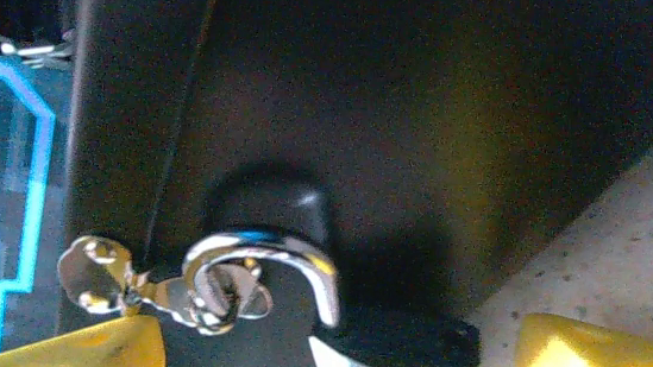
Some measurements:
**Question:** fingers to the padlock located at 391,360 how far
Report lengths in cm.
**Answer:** About 1.2 cm from the padlock located at 391,360.

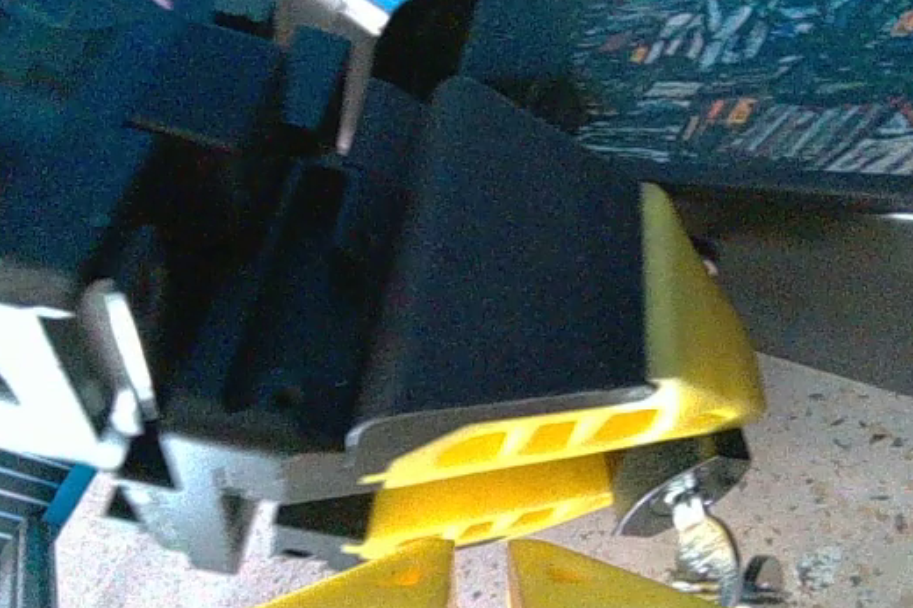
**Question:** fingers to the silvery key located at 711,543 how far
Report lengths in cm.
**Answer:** About 4.4 cm from the silvery key located at 711,543.

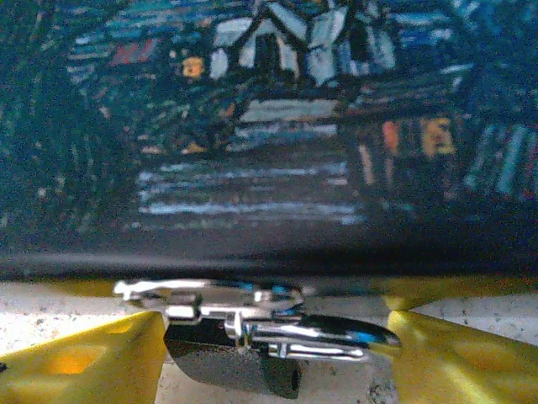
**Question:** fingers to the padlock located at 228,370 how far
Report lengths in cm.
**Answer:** About 1.7 cm from the padlock located at 228,370.

